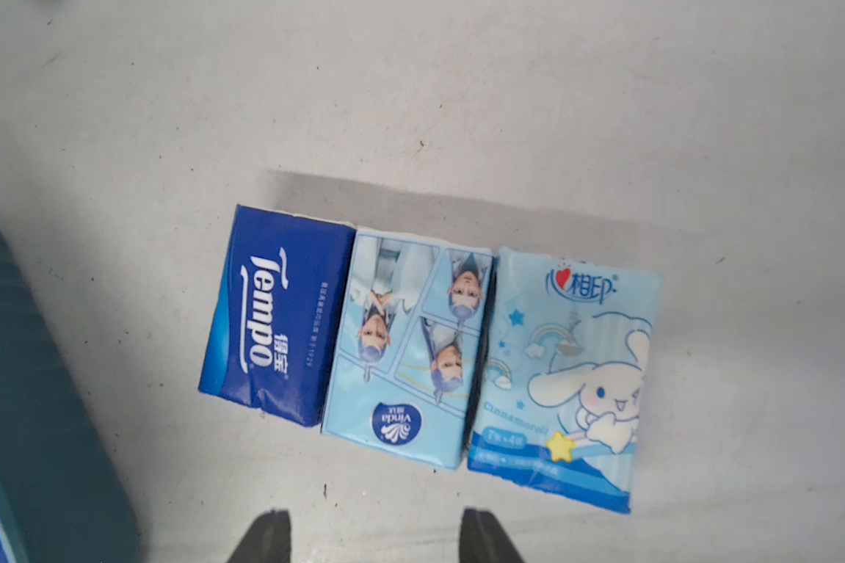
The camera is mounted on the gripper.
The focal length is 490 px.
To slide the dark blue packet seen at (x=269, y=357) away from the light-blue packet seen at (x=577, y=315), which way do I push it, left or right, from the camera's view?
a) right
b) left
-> b)
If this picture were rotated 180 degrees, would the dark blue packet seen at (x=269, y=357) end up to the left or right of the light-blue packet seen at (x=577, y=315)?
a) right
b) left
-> a)
